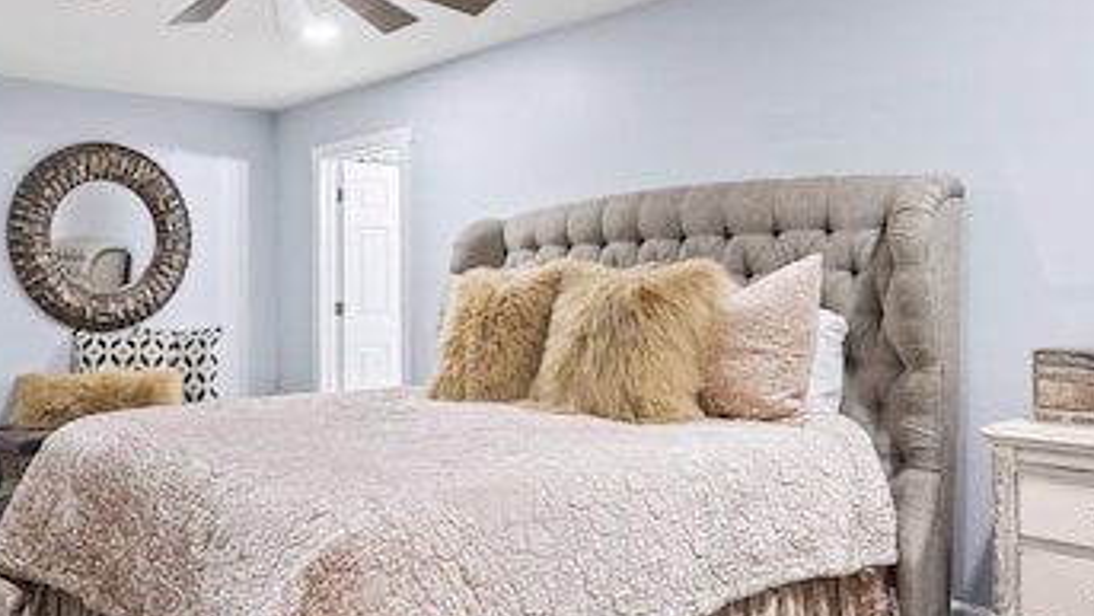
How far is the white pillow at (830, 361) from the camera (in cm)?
317.8
